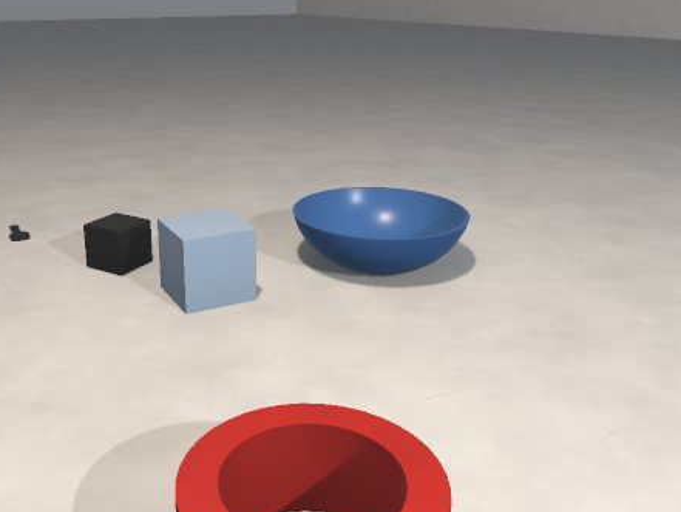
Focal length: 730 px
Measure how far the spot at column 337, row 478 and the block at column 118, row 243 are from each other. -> ~33.2 cm
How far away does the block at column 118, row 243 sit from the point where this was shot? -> ~59.4 cm
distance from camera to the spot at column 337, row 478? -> ~34.1 cm
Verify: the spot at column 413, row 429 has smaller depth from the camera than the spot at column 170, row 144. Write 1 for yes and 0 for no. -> 1
